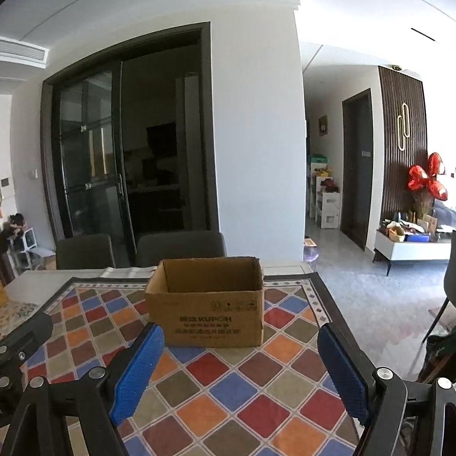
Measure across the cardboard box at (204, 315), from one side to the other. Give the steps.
Real size ≈ 20.4 cm
Edge pixels: (203, 258), (206, 347)
Size in the image = √((206 − 203)² + (347 − 258)²) = 89 px
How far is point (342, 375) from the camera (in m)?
0.08
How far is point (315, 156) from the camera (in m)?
3.79
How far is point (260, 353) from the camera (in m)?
0.47
